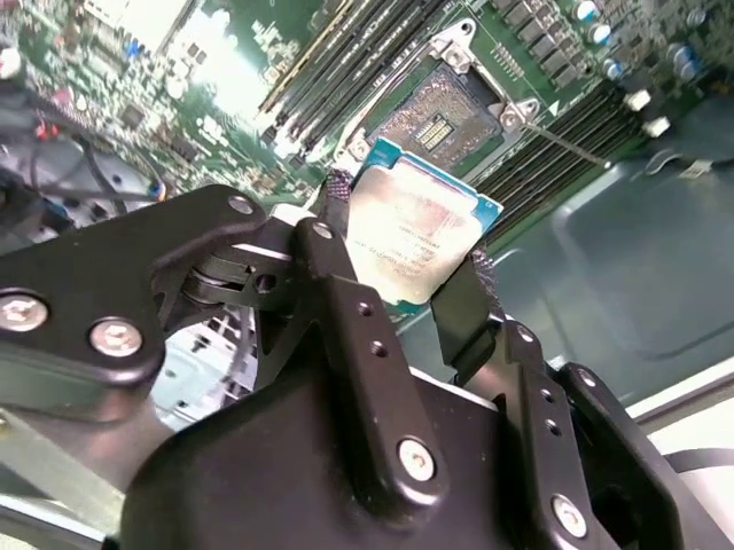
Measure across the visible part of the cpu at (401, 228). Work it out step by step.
Physical span ≈ 4.2 cm
Opposite edges: (350, 197), (459, 263)
Span in pixels = √((459 − 350)² + (263 − 197)²) = 127 px
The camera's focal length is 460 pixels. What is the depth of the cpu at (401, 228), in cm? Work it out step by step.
Depth = focal length × physical span / span in pixels = 460 × 4.2 / 127 = 15.2 cm
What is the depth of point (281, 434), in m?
0.06
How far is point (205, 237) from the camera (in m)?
0.09
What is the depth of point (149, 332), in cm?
6.4
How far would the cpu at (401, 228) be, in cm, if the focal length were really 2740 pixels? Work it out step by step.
Depth = focal length × physical span / span in pixels = 2740 × 4.2 / 127 = 90.6 cm
